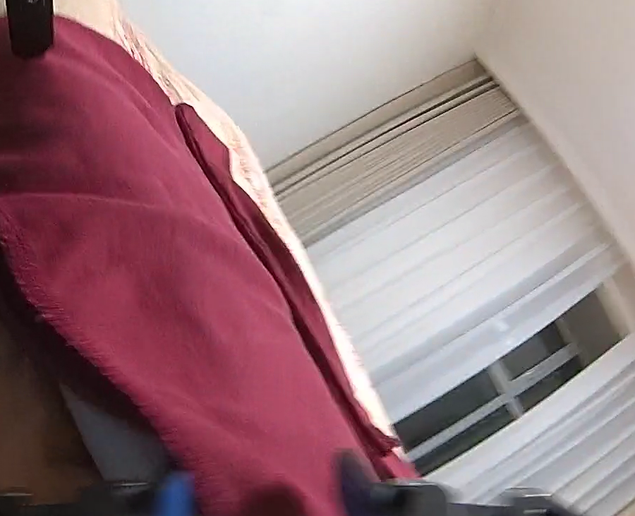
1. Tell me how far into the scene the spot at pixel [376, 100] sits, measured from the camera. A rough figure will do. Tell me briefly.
The depth of the spot at pixel [376, 100] is 315 centimetres.
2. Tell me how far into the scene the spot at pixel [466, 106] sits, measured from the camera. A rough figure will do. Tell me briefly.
The depth of the spot at pixel [466, 106] is 321 centimetres.
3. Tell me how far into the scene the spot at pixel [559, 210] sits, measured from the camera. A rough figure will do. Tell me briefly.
The depth of the spot at pixel [559, 210] is 302 centimetres.
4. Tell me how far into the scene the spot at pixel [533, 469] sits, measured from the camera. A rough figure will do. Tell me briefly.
The depth of the spot at pixel [533, 469] is 263 centimetres.
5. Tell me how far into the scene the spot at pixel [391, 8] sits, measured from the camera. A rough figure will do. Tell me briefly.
The depth of the spot at pixel [391, 8] is 242 centimetres.
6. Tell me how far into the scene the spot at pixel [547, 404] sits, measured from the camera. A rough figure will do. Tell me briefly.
The depth of the spot at pixel [547, 404] is 273 centimetres.
